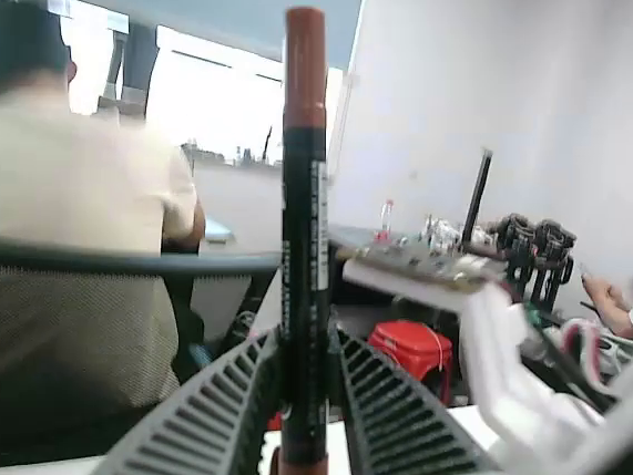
Along the viewing direction, how far away is the marker located at (304,195), in feet? -> Roughly 0.4 feet.
How far are the spot at pixel (405,463) and the marker located at (304,195) from each other, in feet? -> Best guess: 0.2 feet.
How much distance lies between the spot at pixel (404,228) and the spot at pixel (100,165), point to point, in feet? -> Around 8.4 feet.
